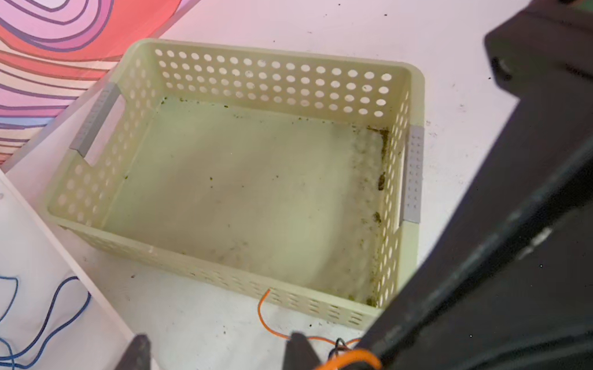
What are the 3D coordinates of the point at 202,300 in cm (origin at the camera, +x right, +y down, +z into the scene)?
(-8.6, 9.5, 34.8)

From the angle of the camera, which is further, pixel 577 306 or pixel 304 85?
pixel 304 85

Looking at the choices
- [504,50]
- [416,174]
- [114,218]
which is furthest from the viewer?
[114,218]

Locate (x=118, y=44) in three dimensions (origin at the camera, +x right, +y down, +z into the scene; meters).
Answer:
(-0.258, -0.191, 0.507)

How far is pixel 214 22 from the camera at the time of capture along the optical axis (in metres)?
0.527

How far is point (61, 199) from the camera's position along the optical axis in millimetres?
313

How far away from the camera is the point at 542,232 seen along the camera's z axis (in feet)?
0.299

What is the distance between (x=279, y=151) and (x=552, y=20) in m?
0.324

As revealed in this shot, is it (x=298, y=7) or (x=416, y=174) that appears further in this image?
(x=298, y=7)

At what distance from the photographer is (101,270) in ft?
1.176

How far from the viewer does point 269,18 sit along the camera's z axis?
52.5 centimetres

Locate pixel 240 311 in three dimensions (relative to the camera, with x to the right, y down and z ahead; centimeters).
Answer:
(-5.1, 10.0, 34.4)

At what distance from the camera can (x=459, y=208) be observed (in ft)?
0.315

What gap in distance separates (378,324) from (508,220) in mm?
35

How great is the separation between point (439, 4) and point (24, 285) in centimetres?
56.9

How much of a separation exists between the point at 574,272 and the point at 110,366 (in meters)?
0.339

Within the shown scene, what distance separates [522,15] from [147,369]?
121 millimetres

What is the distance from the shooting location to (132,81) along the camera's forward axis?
388 millimetres

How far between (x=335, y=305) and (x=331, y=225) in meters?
0.117

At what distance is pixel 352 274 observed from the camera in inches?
14.12

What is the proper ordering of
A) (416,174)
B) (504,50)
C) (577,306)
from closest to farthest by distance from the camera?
(577,306) < (504,50) < (416,174)

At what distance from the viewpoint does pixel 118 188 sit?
1.298ft

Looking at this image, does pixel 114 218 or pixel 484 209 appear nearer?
pixel 484 209
